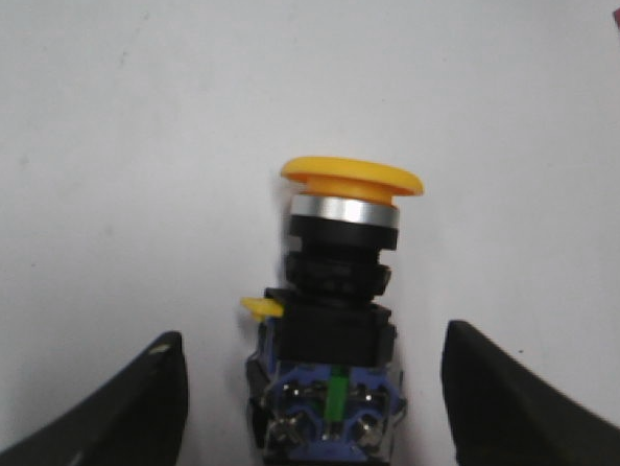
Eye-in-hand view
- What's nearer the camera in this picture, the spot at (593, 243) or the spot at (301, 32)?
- The nearer one is the spot at (301, 32).
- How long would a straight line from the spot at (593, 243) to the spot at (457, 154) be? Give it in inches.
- Approximately 2.5 inches.
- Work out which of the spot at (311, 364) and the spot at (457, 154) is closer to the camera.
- Looks like the spot at (311, 364).
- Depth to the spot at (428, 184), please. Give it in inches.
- That's 6.6 inches.
